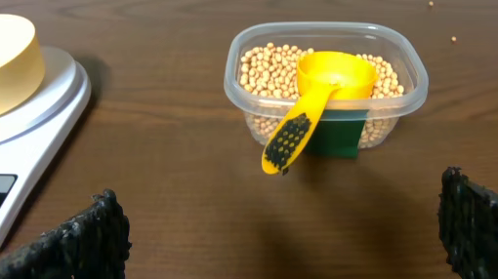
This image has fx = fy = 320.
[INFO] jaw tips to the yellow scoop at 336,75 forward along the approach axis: 0.187 m
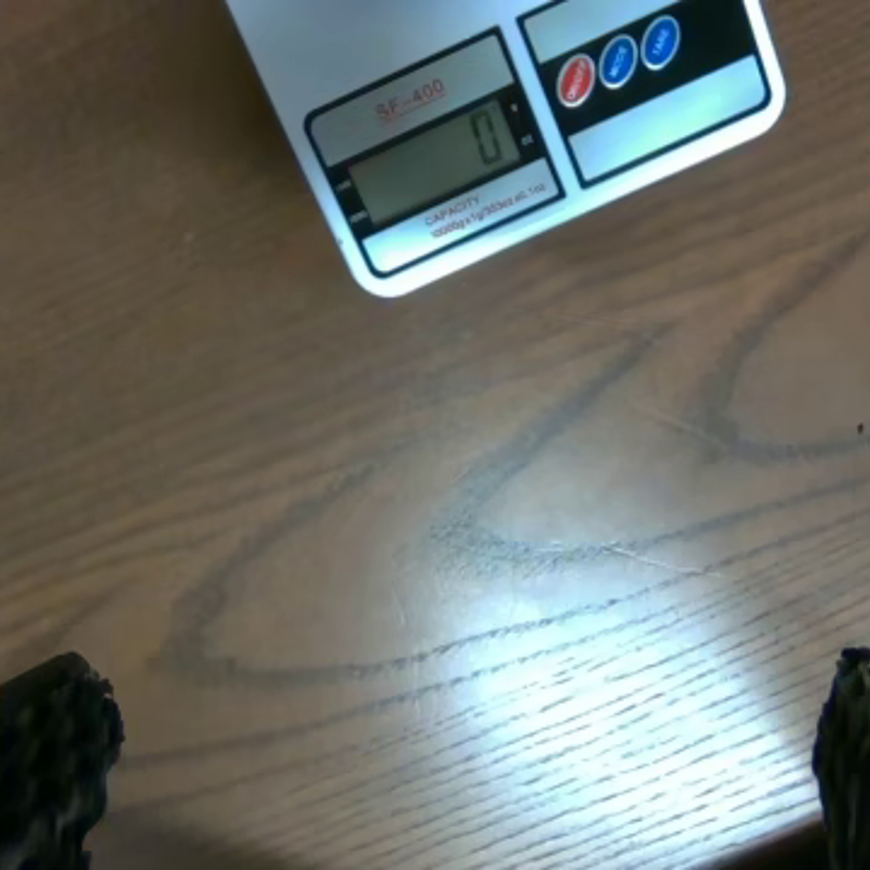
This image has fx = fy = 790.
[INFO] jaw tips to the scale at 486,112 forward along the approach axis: 0.194 m
